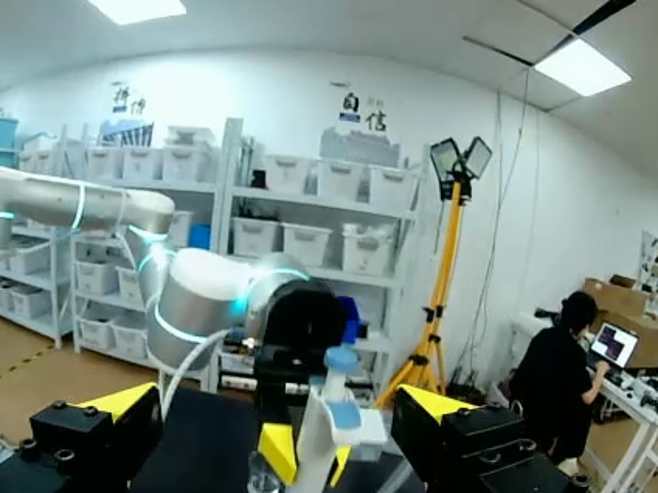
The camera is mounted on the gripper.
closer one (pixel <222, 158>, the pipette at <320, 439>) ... The pipette at <320, 439>.
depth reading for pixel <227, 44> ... 2.26m.
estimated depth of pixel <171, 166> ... 1.92m.
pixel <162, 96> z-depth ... 2.30m.
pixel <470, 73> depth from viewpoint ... 2.25m.
